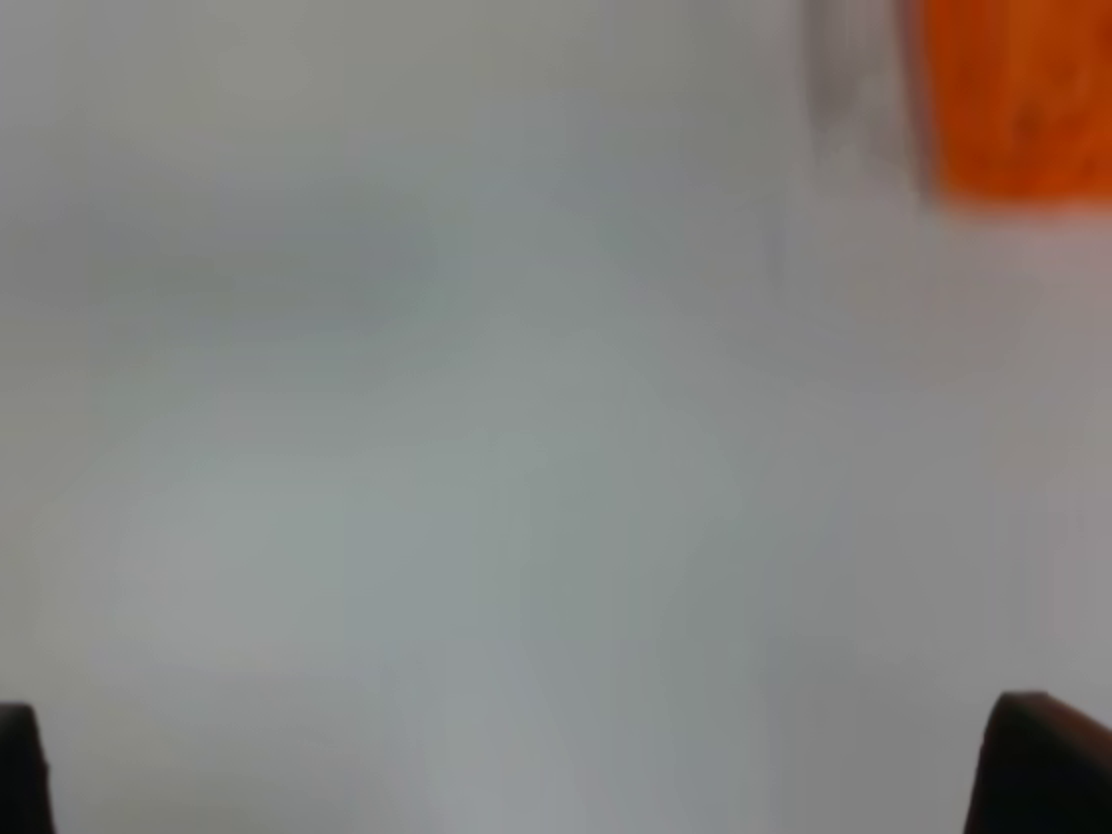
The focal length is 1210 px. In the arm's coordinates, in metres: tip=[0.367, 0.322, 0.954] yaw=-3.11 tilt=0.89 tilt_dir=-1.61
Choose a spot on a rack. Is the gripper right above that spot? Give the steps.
Rack: pixel (1013, 103)
Spot straight below the gripper: below the picture
Gap right in the picture ≈ 0.183 m
Gap up in the picture ≈ 0.260 m
Picture right, in the arm's axes = (cos(yaw), sin(yaw)) = (cos(-3.11), sin(-3.11)) = (-1.000, -0.032)
Picture up, in the arm's axes = (-sin(yaw), cos(yaw)) = (0.032, -1.000)
Move = gap right × picture right + gap up × picture up = 0.183 × (-1.000, -0.032) + 0.260 × (0.032, -1.000) = (-0.175, -0.266) m
New position = tip + move = (0.367, 0.322) + (-0.175, -0.266) = (0.192, 0.056) m
Distance to move = √((-0.175)² + (-0.266)²) = 0.318 m
Lined up (within 0.02 m)? 0.318 ≥ 0.02, so no
